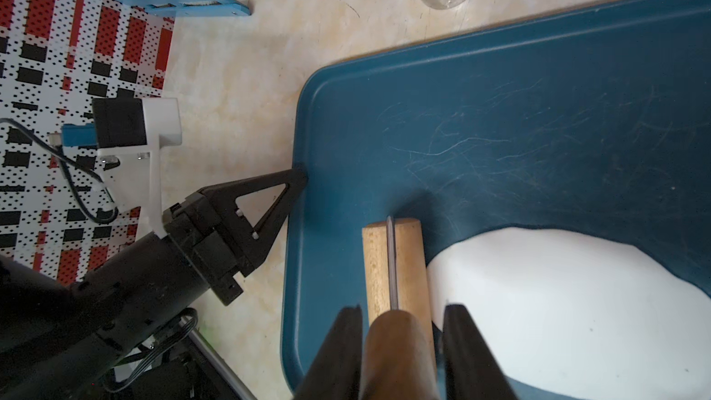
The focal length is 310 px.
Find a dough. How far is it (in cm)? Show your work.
Location: (592, 325)
Endpoints: (561, 393), (596, 238)
Size in pixels = √((596 - 561)² + (393 - 238)²) = 159 px
True size ≈ 8.0 cm
Depth = focal length · true size / size in pixels = 310 · 8.0 / 159 = 15.6 cm
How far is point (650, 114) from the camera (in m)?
0.157
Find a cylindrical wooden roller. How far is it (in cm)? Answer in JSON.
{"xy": [413, 302], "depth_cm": 18.8}
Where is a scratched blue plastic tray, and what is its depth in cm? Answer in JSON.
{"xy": [638, 121], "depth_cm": 15.9}
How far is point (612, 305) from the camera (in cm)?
15.6
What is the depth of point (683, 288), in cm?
14.4
